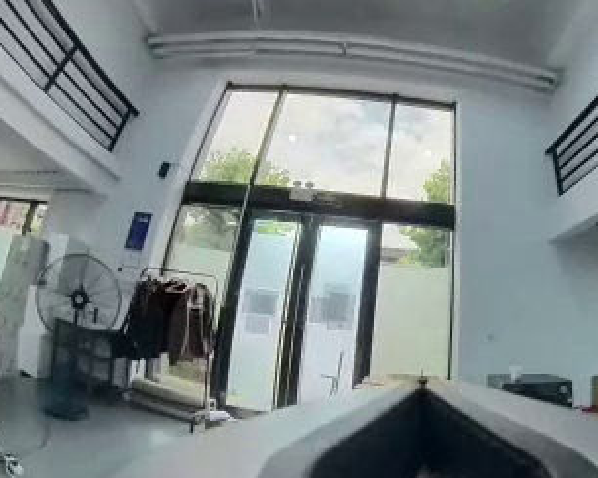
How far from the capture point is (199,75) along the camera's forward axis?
4.442 metres

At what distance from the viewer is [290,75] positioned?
13.519 ft

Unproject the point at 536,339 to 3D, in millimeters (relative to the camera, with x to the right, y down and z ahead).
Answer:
(2423, 1142, 2370)

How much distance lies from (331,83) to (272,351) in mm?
3614

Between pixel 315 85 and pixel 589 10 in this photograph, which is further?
pixel 315 85

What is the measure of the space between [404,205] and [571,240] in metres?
2.160

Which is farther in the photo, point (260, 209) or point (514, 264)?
point (260, 209)

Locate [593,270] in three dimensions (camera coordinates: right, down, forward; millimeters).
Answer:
(3385, 421, 2326)

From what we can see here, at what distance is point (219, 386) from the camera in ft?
10.905

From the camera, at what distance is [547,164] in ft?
9.246

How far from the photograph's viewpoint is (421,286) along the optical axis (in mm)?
3089

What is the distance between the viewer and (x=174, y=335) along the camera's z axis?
297.6 centimetres

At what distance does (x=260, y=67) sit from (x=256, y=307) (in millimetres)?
3360

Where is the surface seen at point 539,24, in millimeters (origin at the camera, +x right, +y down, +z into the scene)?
(3157, -3233, 2699)

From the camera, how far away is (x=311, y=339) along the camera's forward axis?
3.230 m

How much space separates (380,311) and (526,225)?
6.597 feet

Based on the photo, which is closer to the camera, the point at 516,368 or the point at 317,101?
the point at 516,368

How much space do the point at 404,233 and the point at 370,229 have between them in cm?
40.0

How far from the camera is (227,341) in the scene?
11.296 feet

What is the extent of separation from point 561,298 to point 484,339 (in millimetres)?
1085

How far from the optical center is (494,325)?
2.546 m
